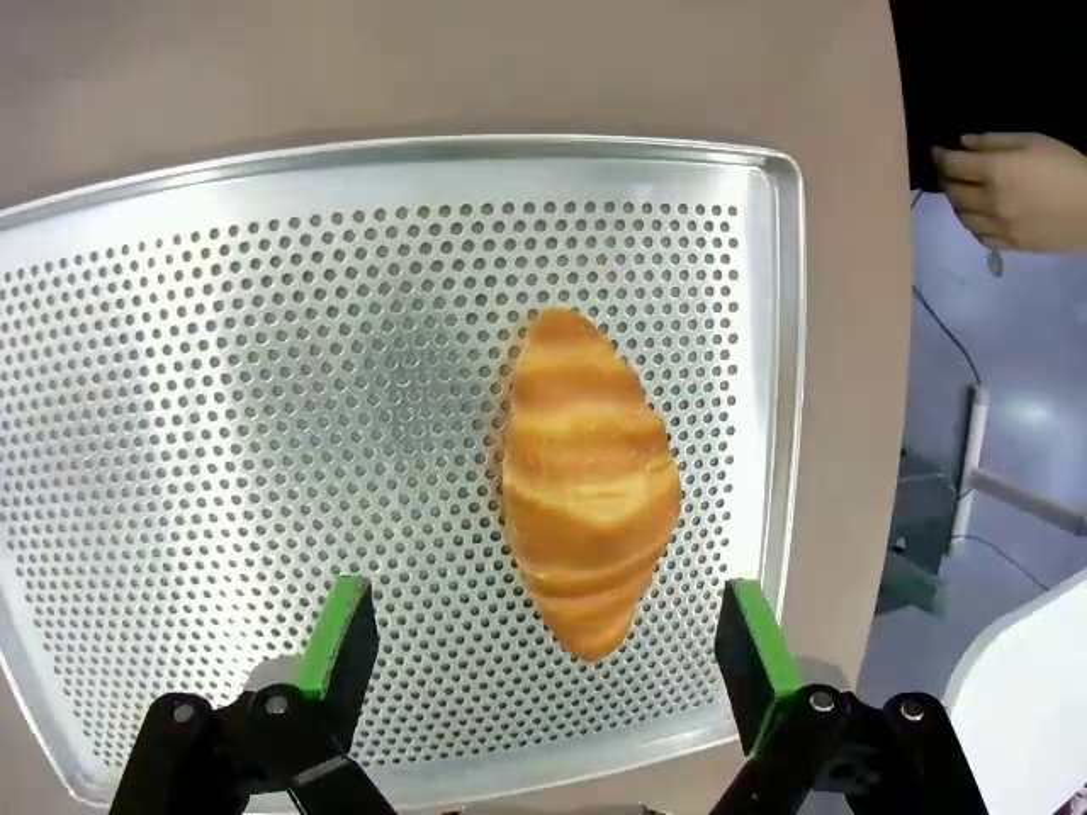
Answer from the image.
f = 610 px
<question>Checking: how far is the tray at (257, 338) from the bread at (588, 476)?</question>
<answer>approximately 13.5 centimetres</answer>
<question>What's the camera's distance to the bread?</question>
<answer>approximately 20.9 centimetres</answer>
<question>Quick check: width of the bread?</question>
<answer>approximately 6.6 centimetres</answer>
